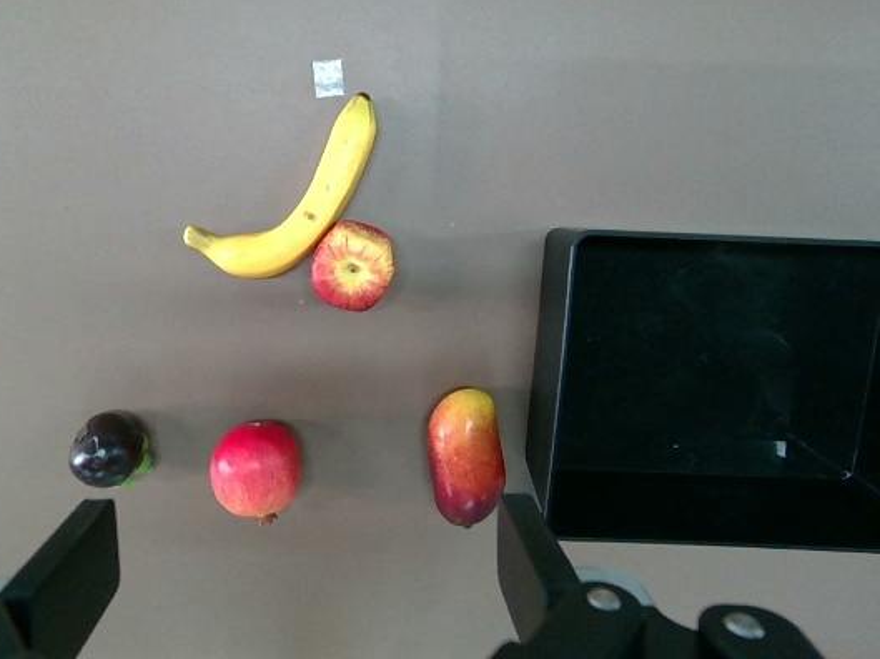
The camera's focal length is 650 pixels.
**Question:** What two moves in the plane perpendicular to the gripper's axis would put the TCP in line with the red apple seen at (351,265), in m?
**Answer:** The in-plane displacement from the gripper axis to the red apple seen at (351,265) amounts to 0.01 m right and 0.03 m up.

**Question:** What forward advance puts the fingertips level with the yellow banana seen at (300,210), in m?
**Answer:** I'd say 0.36 m.

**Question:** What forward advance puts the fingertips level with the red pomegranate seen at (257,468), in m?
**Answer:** I'd say 0.35 m.

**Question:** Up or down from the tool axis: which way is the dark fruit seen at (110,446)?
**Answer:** In the end effector's frame, the vertical direction toward the dark fruit seen at (110,446) is down.

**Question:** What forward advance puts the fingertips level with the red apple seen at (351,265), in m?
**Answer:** I'd say 0.34 m.

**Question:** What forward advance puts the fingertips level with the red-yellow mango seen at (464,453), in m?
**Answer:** I'd say 0.36 m.

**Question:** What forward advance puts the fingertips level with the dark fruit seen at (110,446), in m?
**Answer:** I'd say 0.37 m.

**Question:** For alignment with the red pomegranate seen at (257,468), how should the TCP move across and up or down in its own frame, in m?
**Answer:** You'd move 0.07 m left and 0.13 m down.

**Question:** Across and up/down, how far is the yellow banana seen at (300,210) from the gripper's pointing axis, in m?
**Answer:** The gripper should go 0.03 m left and 0.08 m up.

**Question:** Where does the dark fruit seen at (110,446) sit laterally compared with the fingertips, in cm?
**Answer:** Roughly 20 cm left.

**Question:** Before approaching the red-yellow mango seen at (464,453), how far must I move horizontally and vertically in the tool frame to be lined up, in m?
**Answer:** Move 0.10 m right and 0.12 m down.

